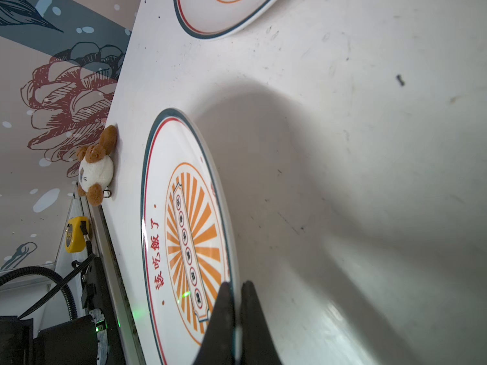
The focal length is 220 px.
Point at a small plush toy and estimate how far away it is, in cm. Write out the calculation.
Position in the image: (94, 171)
Endpoints: (80, 163), (113, 166)
Span in pixels = sqrt((113 - 80)^2 + (166 - 163)^2) = 33 px
True span ≈ 4.7 cm
Depth = focal length * true span / span in pixels = 220 * 4.7 / 33 = 31.3 cm
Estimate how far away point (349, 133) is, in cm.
10.2
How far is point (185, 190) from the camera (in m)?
0.166
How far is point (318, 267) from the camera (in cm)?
10.9
